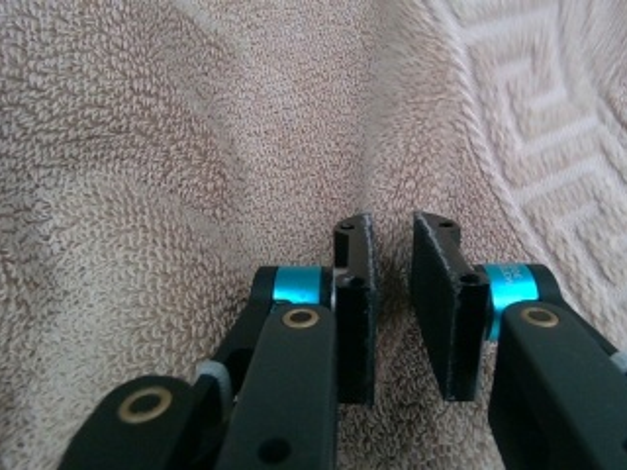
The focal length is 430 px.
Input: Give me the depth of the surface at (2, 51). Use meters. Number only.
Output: 0.120
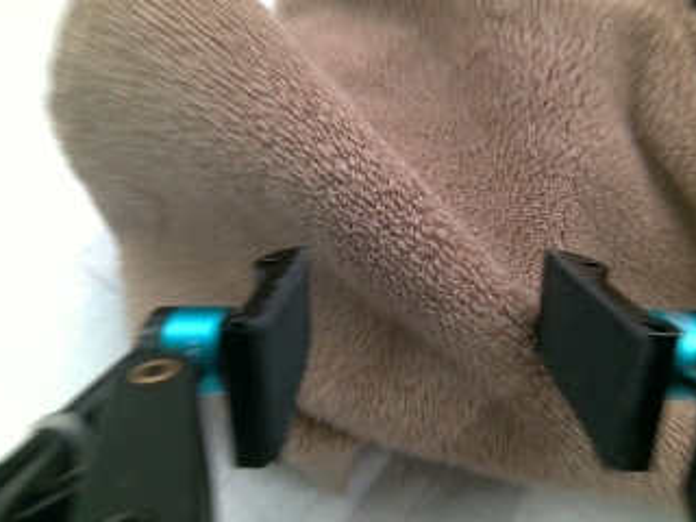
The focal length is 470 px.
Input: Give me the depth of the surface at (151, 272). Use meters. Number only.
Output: 0.136
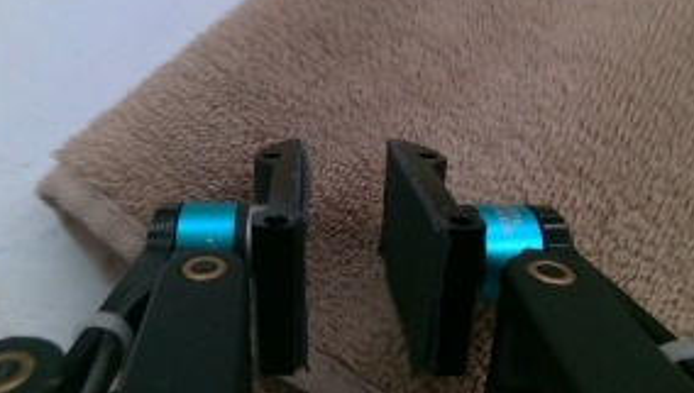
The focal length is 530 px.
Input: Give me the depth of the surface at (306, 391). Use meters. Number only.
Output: 0.091
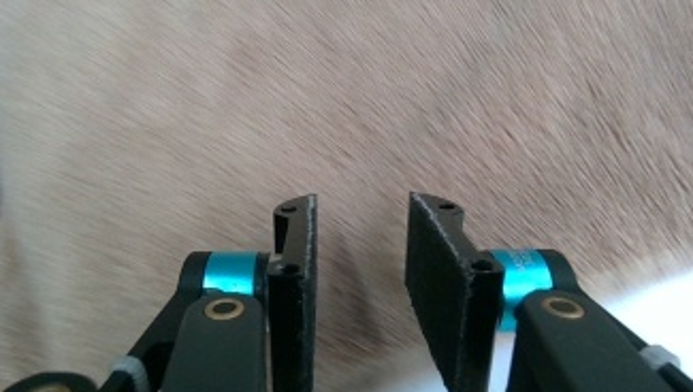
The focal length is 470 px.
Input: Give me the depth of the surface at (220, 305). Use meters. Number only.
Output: 0.070
